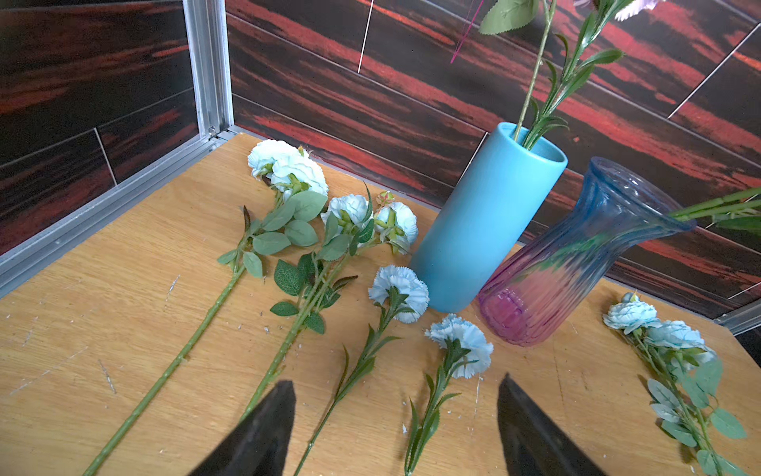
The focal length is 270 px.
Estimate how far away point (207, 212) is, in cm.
34.3
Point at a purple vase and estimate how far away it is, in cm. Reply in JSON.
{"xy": [568, 279], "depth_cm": 29.0}
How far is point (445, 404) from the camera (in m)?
0.28
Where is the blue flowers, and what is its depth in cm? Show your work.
Pixel: (401, 288)
Edge pixels: (377, 273), (425, 311)
Span in the image = √((425 − 377)² + (311 − 273)²) = 61 px
Physical span ≈ 7.2 cm
Depth = focal length × physical span / span in the image = 270 × 7.2 / 61 = 31.9 cm
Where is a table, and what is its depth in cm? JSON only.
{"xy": [103, 329], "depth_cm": 22.9}
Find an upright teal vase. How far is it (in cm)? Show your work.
Pixel: (482, 230)
Edge pixels: (449, 197), (516, 241)
Span in the image = √((516 − 449)² + (241 − 197)²) = 80 px
Physical span ≈ 8.1 cm
Depth = focal length × physical span / span in the image = 270 × 8.1 / 80 = 27.3 cm
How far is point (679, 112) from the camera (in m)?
0.38
